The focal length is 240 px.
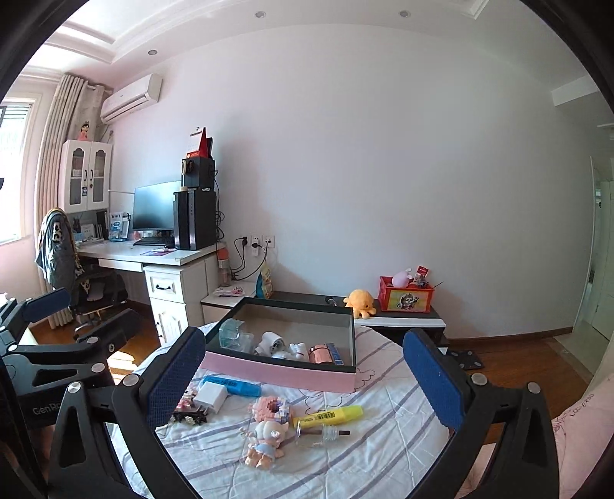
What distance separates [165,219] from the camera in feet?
5.037

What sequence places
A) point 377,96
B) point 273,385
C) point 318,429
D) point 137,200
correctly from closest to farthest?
point 318,429, point 273,385, point 377,96, point 137,200

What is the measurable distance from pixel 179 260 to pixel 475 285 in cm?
202.7

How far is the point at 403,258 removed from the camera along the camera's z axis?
1.512 meters

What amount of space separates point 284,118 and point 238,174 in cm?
51.5

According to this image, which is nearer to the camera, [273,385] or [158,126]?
[273,385]

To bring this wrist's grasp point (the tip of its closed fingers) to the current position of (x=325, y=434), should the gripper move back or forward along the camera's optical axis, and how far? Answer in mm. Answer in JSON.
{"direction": "forward", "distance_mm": 122}

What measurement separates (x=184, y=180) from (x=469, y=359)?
2.368 m

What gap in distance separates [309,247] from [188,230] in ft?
2.614

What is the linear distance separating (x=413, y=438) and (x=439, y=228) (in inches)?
59.57

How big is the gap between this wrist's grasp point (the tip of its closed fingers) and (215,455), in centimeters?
25.3

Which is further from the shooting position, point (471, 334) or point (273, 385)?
point (471, 334)

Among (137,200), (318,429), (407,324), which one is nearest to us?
(318,429)

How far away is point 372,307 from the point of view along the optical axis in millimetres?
1339

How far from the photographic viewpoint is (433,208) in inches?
55.67

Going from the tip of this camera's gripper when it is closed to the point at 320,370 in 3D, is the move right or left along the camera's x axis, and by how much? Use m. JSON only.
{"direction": "right", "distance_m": 0.028}

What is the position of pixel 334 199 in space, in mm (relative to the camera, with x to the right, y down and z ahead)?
(210, -416, 1501)

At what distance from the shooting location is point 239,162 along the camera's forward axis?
5.032 feet

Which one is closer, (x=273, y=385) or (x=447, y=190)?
(x=273, y=385)

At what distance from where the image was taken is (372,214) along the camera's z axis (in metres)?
1.486

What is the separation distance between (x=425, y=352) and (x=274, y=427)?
0.253m

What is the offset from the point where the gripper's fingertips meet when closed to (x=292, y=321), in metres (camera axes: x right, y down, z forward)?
(-0.026, 0.114, 0.464)

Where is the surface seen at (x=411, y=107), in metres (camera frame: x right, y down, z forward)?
(0.780, -1.108, 1.281)

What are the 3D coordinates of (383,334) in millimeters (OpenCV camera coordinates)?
(467, 411, 1256)

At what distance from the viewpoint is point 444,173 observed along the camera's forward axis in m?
1.348

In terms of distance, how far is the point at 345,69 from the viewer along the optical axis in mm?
1283

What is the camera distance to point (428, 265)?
1.495 m
